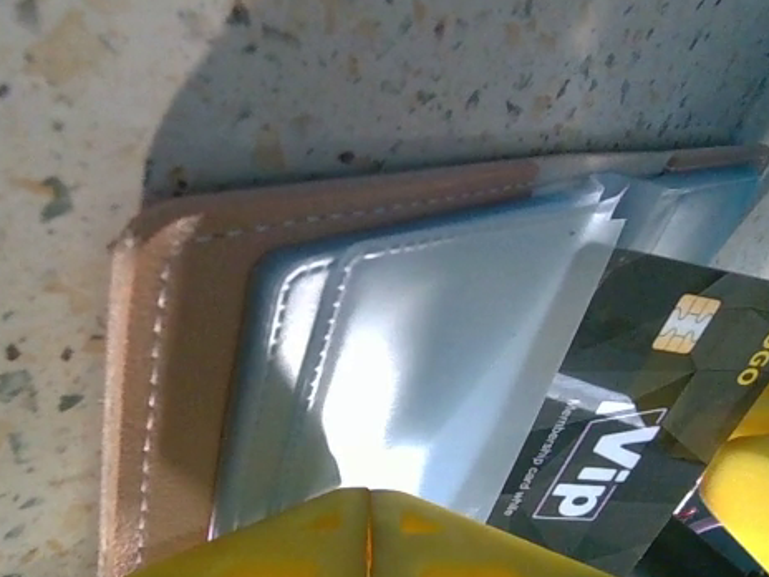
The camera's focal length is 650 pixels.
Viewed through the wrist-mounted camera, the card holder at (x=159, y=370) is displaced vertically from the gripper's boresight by 0.038 meters up.
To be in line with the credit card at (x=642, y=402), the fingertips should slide 0.051 meters to the right.
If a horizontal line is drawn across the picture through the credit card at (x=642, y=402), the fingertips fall below it.
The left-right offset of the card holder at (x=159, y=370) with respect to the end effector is 0.020 meters to the left.
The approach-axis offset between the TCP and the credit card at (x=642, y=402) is 0.031 meters.
